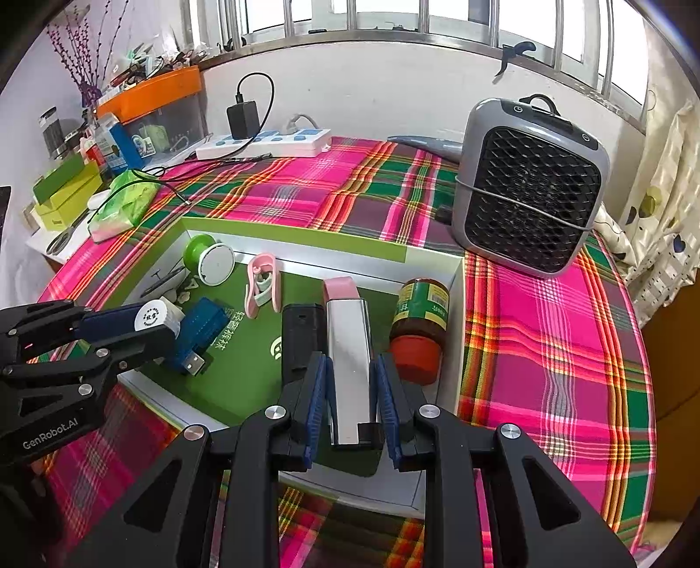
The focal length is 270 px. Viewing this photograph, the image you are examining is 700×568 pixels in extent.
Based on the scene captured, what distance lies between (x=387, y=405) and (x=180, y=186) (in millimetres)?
425

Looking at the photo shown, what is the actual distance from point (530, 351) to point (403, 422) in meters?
0.132

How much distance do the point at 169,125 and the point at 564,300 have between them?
749 mm

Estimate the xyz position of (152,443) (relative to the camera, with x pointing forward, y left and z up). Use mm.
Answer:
(114, 121, -93)

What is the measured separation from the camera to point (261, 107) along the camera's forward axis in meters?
0.495

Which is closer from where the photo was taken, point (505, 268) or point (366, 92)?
point (505, 268)

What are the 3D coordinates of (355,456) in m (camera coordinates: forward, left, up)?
(0.117, -0.004, -0.082)

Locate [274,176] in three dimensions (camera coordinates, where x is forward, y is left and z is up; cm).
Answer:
(31.7, 9.5, 15.2)

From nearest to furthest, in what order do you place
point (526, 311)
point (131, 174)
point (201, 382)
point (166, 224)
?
point (201, 382) → point (526, 311) → point (166, 224) → point (131, 174)

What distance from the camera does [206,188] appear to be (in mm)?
316

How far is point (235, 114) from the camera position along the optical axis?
34.7 cm

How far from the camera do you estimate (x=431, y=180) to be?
304mm

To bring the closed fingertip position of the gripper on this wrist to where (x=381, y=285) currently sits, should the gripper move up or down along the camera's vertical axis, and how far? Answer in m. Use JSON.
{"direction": "up", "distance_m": 0.042}

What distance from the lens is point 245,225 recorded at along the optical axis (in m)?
0.191

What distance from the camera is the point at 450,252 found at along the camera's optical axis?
0.209 meters

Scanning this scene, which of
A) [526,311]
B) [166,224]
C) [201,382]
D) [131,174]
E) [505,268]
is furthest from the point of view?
[131,174]

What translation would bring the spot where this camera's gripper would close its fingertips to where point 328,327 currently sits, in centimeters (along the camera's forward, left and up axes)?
(0.2, 1.1, 2.0)

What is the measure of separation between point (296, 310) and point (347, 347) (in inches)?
1.69

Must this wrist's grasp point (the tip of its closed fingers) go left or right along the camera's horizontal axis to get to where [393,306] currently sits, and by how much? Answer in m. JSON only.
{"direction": "right", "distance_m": 0.029}

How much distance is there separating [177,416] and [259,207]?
21.9 centimetres

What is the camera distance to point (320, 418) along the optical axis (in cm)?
8.3

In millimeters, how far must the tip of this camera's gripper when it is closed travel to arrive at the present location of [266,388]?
53

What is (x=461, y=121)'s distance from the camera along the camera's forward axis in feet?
1.378

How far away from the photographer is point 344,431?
10.2 cm

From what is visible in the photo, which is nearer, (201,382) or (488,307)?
(201,382)

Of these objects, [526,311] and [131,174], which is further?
[131,174]

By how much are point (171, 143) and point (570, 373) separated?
2.521ft
